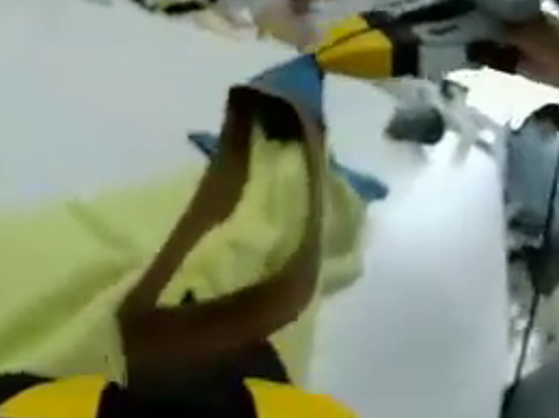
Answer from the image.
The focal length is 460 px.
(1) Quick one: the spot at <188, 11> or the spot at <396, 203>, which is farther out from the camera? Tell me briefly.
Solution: The spot at <188, 11> is deeper.
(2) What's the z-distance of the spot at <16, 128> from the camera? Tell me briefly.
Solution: That's 11.2 in.
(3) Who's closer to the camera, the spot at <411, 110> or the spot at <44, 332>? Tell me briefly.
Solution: Should be the spot at <44, 332>.
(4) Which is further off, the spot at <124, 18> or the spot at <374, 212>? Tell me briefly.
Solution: The spot at <124, 18> is more distant.
